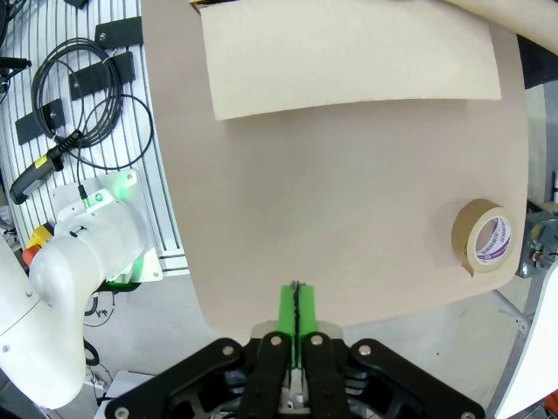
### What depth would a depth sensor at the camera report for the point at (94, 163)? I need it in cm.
56.0 centimetres

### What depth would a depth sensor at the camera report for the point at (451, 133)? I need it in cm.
41.0 centimetres

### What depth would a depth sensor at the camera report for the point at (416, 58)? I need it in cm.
27.9 centimetres

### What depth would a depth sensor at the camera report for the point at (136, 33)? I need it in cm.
48.3 centimetres

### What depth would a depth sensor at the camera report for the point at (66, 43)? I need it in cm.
46.5 centimetres

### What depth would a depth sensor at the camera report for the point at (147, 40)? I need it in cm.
37.0 centimetres

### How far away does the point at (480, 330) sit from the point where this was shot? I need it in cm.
162.0 centimetres

